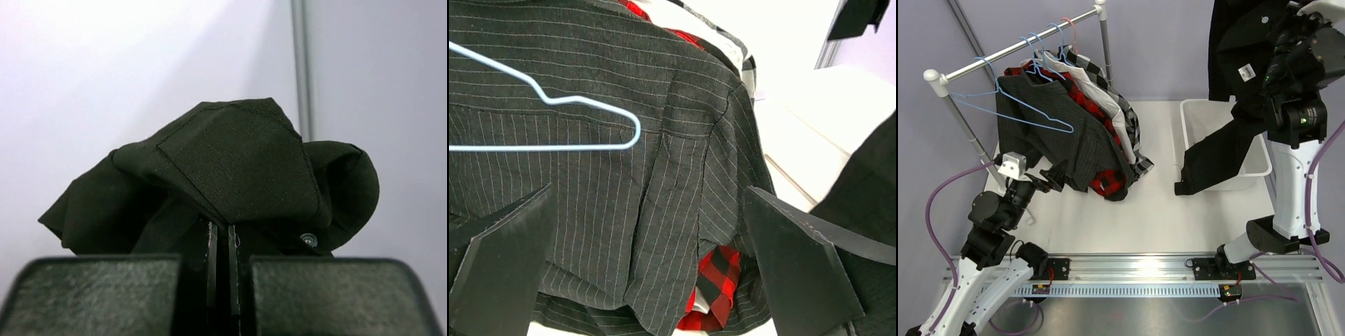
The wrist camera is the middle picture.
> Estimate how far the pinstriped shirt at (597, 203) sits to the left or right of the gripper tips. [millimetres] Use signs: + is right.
-57
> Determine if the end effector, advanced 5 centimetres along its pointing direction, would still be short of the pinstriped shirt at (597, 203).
yes
